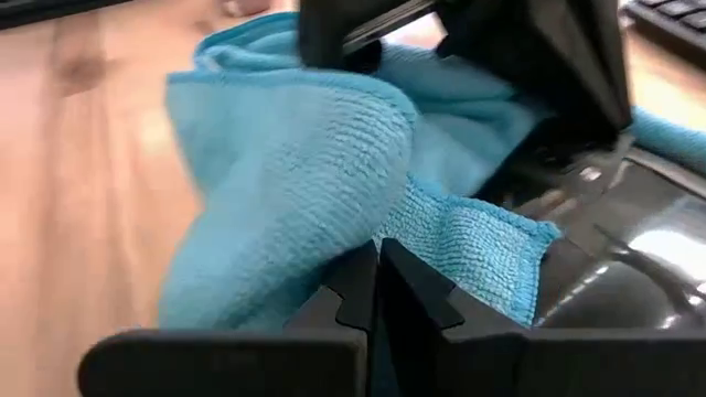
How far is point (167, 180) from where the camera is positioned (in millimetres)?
142

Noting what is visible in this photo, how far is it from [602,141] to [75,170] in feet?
0.74

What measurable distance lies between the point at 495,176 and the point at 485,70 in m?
0.05

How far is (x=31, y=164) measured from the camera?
6.18 inches

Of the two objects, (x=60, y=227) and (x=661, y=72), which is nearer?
(x=60, y=227)

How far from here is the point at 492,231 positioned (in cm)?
11.1

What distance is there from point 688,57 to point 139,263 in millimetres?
266

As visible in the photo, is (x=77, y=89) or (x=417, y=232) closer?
(x=417, y=232)

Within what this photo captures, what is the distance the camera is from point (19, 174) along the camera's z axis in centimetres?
15.3

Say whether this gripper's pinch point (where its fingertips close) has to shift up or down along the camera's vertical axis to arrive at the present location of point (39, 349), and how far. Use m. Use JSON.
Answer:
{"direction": "down", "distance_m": 0.023}

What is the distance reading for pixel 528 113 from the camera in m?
0.16

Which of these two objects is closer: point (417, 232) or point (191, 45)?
point (417, 232)

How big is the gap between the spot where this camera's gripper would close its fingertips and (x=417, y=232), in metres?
0.01

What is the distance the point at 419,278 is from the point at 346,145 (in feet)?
0.13

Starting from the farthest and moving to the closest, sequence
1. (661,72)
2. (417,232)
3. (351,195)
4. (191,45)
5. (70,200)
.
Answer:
(191,45) → (661,72) → (70,200) → (417,232) → (351,195)

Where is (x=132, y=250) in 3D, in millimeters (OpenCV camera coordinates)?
(-73, 18, 120)

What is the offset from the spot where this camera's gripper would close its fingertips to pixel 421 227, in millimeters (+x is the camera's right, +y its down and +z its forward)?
(12, -9, 5)

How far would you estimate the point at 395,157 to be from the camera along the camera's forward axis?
0.09 metres

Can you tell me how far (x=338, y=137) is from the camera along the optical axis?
95 millimetres

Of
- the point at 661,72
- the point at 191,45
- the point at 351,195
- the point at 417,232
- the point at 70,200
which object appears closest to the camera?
the point at 351,195

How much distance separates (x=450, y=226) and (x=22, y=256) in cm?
14.4

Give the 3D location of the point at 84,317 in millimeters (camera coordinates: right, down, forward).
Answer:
(-78, 35, 104)

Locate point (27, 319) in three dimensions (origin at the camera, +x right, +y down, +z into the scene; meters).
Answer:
(-0.096, 0.036, 0.105)

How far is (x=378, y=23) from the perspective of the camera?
0.424ft

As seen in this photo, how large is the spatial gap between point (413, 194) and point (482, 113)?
6.4 centimetres

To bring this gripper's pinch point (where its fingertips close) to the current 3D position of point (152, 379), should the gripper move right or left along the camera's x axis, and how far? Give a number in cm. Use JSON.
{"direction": "left", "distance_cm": 3.0}

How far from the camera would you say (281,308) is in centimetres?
9.3
